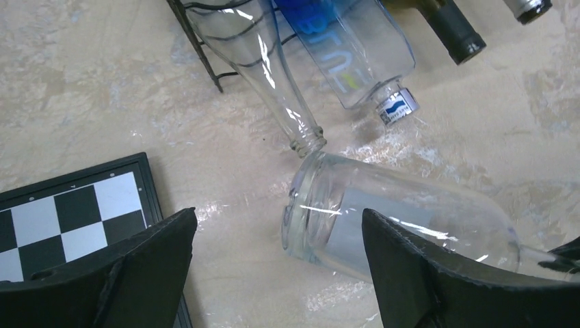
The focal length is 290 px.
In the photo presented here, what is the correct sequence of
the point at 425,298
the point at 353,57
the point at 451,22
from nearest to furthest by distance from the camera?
the point at 425,298 < the point at 353,57 < the point at 451,22

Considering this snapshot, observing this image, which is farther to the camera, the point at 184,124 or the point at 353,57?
the point at 184,124

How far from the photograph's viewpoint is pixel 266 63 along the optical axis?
25.4 centimetres

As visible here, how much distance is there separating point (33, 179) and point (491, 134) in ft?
1.575

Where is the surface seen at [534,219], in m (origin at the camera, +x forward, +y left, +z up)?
(0.313, -0.259, -0.057)

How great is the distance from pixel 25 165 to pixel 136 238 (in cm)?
27.6

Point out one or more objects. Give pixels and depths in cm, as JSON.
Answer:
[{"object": "rack", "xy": [204, 58], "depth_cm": 29.9}]

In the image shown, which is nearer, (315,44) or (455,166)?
(315,44)

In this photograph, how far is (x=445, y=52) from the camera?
0.341 m

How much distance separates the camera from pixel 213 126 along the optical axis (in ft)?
1.002

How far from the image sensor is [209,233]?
0.941 ft

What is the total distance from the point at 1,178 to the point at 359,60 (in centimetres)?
35.5

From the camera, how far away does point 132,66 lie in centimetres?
31.0

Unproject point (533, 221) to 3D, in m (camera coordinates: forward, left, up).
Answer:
(0.313, -0.258, -0.059)

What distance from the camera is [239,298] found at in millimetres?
278

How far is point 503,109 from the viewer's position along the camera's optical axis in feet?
1.094

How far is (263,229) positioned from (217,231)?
0.045m

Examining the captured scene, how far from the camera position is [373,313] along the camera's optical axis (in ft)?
0.935
